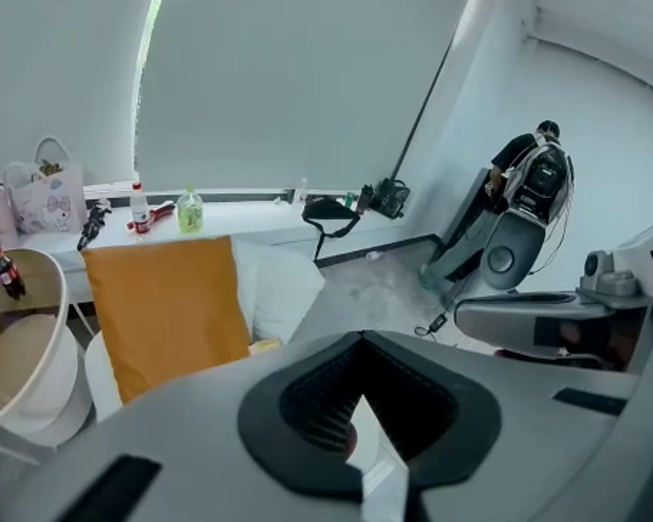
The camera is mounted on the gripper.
The 3D distance between the orange cushion at <168, 310> and point <363, 109> comes to 53 inches.
Looking through the camera, the orange cushion at <168, 310> is about 18 inches away.
The distance of point <320, 311> from point <276, 85> is about 39 inches.
Point <432, 208> and point <201, 161> sit about 82 inches from each other.
